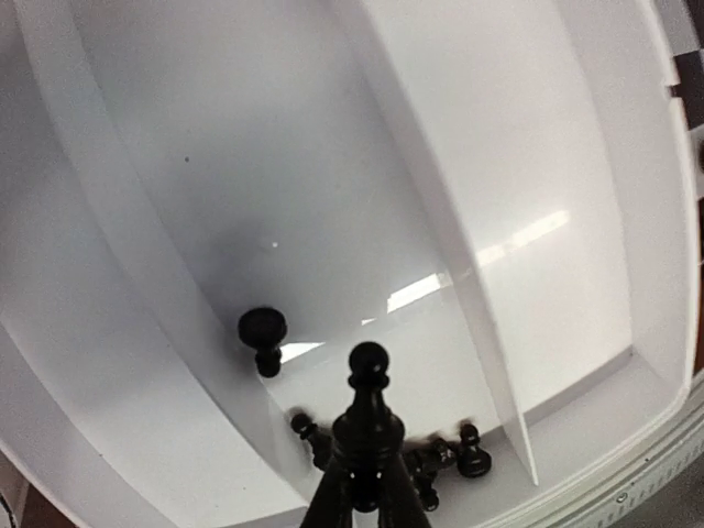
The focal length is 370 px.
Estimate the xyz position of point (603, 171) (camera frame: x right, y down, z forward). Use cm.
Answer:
(9.5, -4.1, 12.1)

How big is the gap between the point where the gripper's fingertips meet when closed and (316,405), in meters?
0.048

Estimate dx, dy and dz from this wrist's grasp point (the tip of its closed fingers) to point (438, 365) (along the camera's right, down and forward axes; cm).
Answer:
(2.8, -1.8, 4.5)

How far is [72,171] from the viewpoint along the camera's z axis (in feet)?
0.326

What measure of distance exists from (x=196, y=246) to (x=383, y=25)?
0.306 feet

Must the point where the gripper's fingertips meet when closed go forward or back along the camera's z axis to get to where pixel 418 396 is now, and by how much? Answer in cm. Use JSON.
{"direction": "forward", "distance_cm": 4.8}

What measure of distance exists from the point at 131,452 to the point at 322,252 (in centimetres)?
13.1

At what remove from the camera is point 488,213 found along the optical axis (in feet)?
0.399

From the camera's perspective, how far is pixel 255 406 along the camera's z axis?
122 millimetres

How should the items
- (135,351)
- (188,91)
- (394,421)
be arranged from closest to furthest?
(394,421) < (188,91) < (135,351)

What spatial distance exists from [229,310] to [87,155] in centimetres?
7.5

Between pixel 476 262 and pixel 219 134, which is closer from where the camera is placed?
pixel 219 134

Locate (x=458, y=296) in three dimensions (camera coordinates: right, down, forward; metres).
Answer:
(0.034, 0.008, 0.129)

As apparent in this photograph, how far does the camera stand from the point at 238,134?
105 mm

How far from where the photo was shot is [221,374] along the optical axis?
0.373 ft

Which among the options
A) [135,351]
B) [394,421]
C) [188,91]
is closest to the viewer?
[394,421]

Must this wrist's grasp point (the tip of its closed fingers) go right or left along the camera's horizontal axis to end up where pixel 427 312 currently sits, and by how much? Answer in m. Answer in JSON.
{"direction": "right", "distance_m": 0.022}

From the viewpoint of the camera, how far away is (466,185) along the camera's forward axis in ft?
0.386

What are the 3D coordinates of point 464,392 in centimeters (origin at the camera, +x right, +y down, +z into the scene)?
(4.2, 4.9, 14.4)

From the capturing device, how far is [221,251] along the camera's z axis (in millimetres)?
115

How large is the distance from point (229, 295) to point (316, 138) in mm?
59

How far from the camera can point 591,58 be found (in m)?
0.098

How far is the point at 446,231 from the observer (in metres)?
0.121

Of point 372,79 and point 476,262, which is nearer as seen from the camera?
point 372,79

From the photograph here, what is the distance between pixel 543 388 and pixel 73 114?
0.719 ft

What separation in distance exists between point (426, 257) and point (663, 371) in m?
0.128
